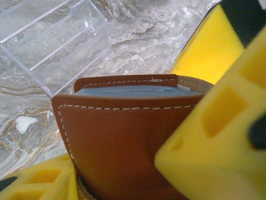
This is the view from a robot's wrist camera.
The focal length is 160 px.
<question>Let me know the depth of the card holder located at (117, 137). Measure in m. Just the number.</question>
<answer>0.053</answer>
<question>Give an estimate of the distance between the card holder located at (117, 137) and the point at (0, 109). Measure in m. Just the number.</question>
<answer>0.194</answer>
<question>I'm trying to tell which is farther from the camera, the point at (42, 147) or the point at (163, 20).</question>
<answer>point at (163, 20)</answer>
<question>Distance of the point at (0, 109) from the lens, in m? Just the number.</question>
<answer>0.181</answer>
